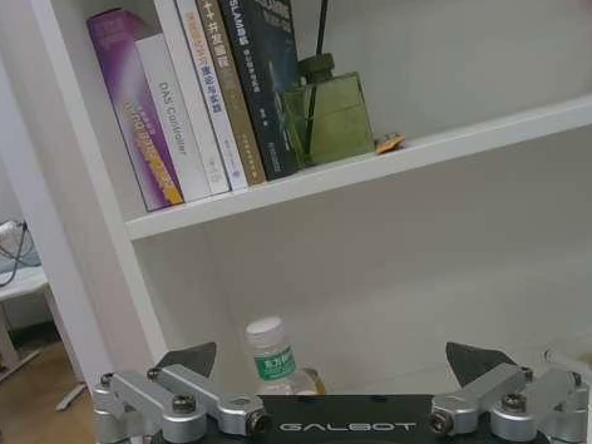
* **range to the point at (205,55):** 49.3 cm.
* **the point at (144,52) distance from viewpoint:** 50.4 cm.
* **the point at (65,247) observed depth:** 74.0 cm.
